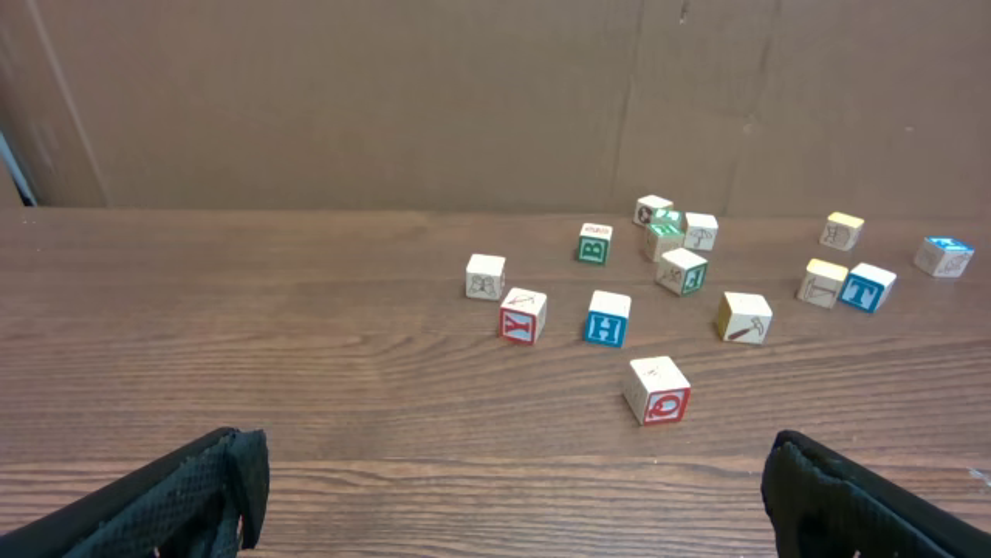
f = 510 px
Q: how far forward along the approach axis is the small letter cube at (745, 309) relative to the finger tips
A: 10.7 in
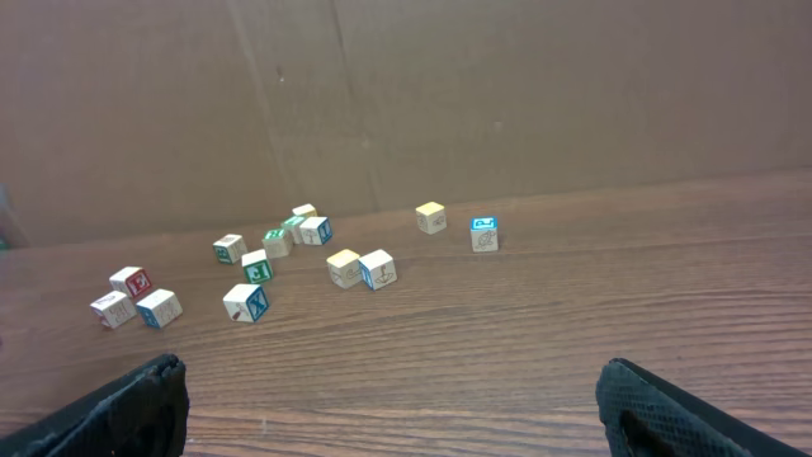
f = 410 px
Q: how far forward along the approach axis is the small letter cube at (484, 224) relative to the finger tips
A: 14.5 in
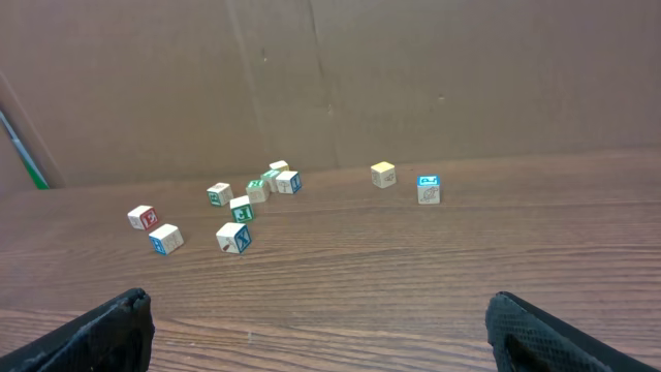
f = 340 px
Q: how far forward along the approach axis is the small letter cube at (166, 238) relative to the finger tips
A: 12.9 in
